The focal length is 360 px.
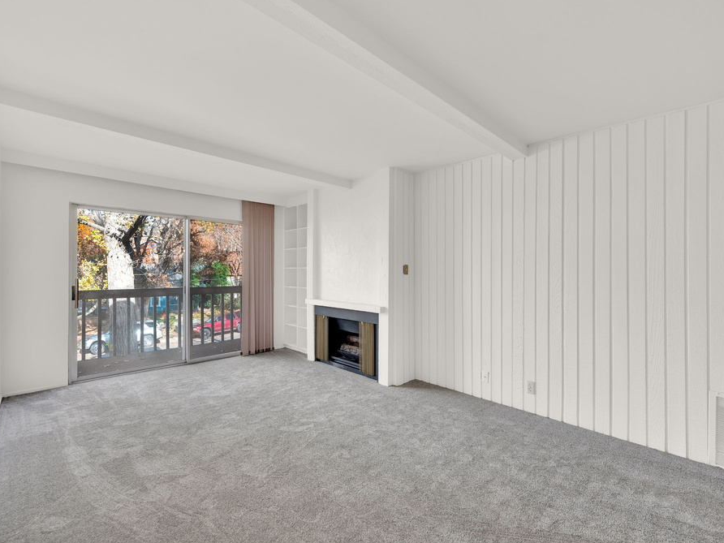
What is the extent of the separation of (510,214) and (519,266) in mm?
484

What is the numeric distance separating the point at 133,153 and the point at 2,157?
1.19 metres

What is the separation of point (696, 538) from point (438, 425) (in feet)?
5.07

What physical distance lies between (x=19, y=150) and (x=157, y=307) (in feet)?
7.11

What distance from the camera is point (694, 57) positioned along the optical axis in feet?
6.39

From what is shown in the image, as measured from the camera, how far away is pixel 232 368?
456 cm

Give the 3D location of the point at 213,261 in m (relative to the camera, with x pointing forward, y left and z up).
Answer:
(5.14, 2.12, 0.14)

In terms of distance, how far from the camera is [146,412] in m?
3.15

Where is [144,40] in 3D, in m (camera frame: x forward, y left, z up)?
(1.77, 1.07, 1.14)

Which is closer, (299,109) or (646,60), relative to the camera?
(646,60)

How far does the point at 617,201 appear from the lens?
2.79 meters

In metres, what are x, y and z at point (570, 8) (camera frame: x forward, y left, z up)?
(1.60, -0.90, 1.14)

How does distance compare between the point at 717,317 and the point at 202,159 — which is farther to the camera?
the point at 202,159

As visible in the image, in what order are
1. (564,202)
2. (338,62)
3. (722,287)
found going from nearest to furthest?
(338,62) → (722,287) → (564,202)

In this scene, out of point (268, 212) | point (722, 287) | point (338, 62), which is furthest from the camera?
point (268, 212)

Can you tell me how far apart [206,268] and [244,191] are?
47.5 inches

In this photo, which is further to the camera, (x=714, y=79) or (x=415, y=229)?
(x=415, y=229)

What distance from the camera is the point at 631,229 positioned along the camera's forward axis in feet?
8.94

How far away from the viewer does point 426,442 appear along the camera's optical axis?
2.67 m

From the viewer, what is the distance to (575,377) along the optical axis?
9.82ft

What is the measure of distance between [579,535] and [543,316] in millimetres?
1738

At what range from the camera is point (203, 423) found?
2953 mm

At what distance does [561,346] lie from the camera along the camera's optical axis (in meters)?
3.07
